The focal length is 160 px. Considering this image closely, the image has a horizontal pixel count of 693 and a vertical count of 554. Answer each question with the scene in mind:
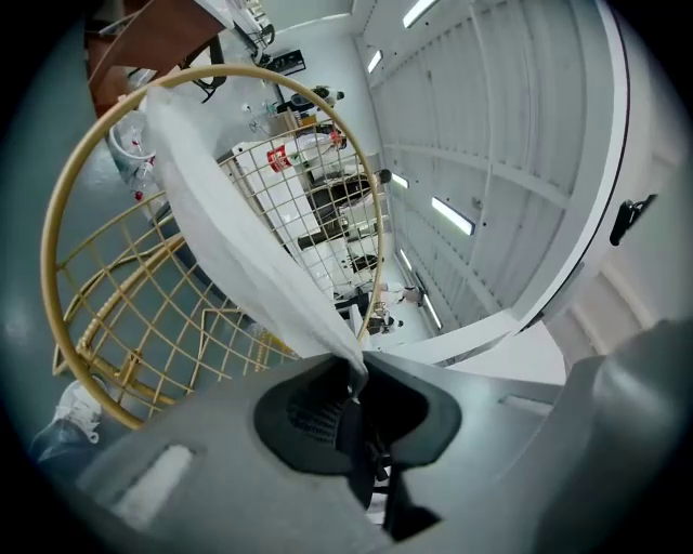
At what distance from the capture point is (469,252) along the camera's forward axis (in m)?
2.48

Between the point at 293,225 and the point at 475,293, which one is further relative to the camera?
the point at 475,293

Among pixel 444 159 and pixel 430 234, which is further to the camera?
pixel 430 234

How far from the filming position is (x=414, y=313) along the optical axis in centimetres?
471.3

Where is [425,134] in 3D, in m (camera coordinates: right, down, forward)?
(1.479, -2.652, 2.392)

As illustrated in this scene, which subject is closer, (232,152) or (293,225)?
(232,152)

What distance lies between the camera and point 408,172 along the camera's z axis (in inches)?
147.63

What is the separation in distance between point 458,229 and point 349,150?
147.06 inches

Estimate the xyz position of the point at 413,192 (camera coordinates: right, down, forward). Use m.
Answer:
(1.755, -2.178, 3.951)

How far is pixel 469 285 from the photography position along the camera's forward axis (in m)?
2.40

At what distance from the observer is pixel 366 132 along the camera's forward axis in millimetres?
3872

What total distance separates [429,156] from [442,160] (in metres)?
0.44

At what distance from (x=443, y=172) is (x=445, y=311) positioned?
320.9 centimetres

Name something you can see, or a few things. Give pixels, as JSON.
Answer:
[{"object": "cushion", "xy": [227, 227]}]

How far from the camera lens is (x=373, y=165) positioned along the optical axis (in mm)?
4628

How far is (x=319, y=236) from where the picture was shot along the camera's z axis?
20.80 inches

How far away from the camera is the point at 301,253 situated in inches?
20.71

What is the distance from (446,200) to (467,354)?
312.9cm
